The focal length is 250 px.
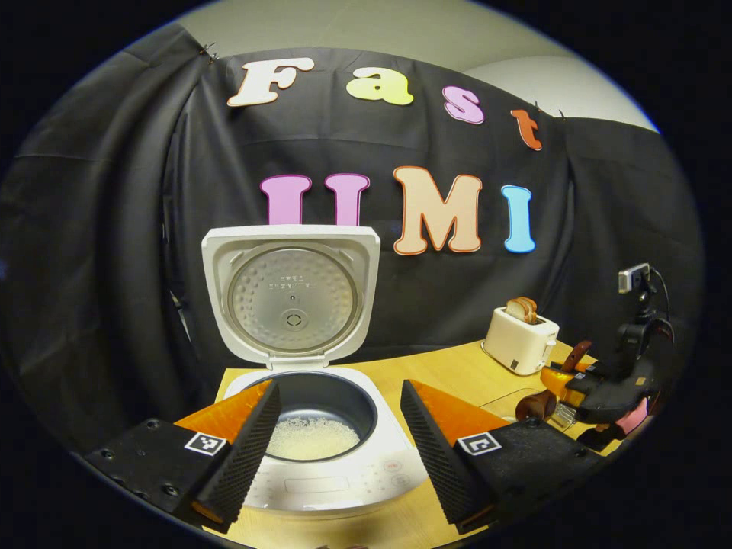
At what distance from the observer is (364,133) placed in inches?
23.29

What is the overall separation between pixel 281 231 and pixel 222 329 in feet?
0.583

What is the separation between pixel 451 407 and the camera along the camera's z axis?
0.101 metres

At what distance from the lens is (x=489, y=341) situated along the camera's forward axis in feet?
2.160

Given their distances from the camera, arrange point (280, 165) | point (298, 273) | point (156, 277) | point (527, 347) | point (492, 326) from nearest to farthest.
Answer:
1. point (298, 273)
2. point (156, 277)
3. point (527, 347)
4. point (280, 165)
5. point (492, 326)

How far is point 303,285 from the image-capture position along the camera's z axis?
0.307 metres

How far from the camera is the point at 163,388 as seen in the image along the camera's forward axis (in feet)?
1.340

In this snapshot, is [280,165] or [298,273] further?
[280,165]

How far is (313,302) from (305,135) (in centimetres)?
55.4

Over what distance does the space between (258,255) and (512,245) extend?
0.817 metres

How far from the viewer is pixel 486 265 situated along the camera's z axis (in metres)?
0.765

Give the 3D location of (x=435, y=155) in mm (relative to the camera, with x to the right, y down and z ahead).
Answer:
(222, -409, 643)

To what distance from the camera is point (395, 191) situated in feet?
2.107

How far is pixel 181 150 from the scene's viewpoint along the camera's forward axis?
426 millimetres

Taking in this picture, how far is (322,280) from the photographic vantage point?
311mm

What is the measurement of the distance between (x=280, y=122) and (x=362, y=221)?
1.377ft

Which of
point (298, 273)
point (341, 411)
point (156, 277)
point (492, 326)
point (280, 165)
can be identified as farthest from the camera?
point (492, 326)

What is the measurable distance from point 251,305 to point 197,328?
1.346ft

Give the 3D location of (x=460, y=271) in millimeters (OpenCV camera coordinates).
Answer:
(308, -11, 752)

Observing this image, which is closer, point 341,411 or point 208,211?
point 341,411

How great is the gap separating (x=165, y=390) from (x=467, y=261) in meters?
1.011

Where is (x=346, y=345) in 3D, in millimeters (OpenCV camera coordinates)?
(-29, 125, 361)
